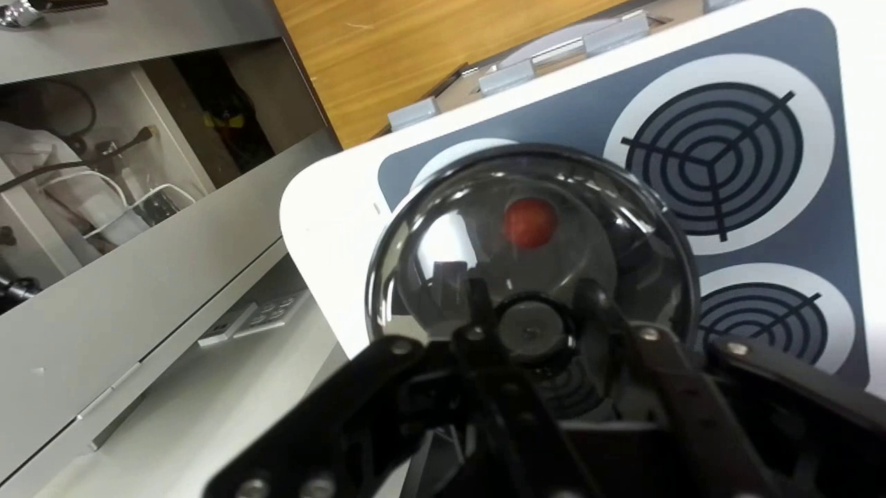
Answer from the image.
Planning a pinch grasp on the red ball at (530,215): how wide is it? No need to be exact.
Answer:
Approx. 2cm
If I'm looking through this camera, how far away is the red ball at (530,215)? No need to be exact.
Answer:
Approx. 18cm
